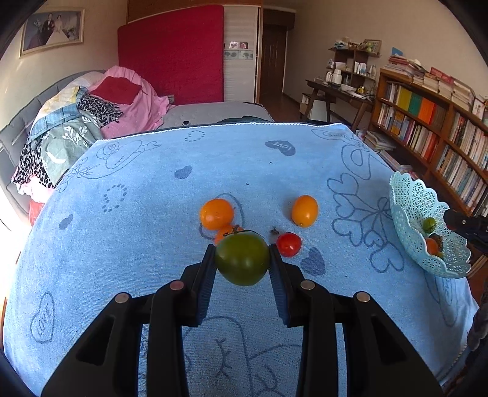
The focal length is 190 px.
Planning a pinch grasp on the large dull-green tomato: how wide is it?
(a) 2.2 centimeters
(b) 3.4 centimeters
b
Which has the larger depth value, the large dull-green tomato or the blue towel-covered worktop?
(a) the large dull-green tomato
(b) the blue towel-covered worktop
b
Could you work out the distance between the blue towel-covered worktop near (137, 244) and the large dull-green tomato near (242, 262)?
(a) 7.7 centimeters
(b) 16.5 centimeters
b
